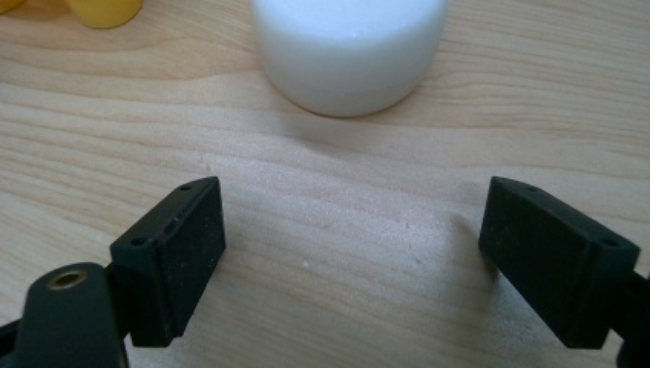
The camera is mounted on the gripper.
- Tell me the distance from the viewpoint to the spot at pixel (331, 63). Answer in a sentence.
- That's 9.8 cm.
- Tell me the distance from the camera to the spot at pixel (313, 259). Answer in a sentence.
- The camera is 10.2 cm from the spot at pixel (313, 259).
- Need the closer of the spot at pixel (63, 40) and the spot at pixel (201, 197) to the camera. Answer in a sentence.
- The spot at pixel (201, 197) is nearer.
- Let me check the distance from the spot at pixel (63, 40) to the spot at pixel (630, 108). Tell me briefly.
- Around 23.3 cm, point to point.
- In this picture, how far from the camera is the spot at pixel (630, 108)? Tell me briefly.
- Roughly 12.7 cm.
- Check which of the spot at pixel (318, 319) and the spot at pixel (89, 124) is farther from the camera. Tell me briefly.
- the spot at pixel (89, 124)
